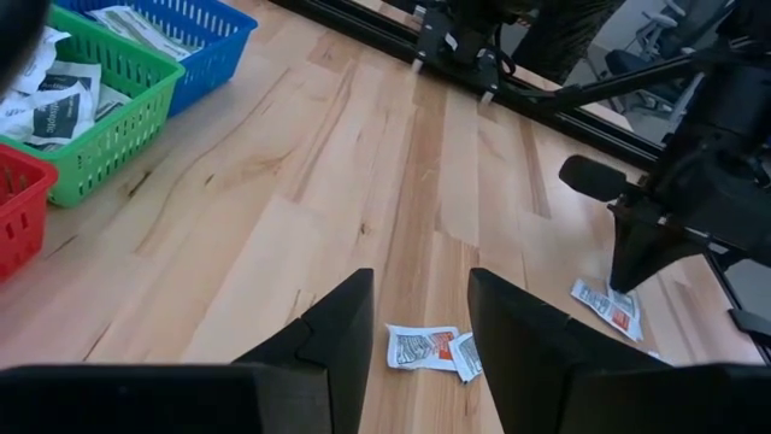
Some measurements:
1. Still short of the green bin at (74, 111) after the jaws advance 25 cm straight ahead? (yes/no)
no
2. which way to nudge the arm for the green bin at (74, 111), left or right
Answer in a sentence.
From the hand's current position, the green bin at (74, 111) is to the left.
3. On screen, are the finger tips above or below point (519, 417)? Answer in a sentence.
In the 2D image, the finger tips are above point (519, 417).
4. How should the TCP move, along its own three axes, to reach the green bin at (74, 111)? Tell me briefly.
Move 19.7 cm left, 3.8 cm up and 14.1 cm forward.
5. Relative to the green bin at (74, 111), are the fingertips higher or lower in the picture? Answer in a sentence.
In the picture, the fingertips appear lower than the green bin at (74, 111).
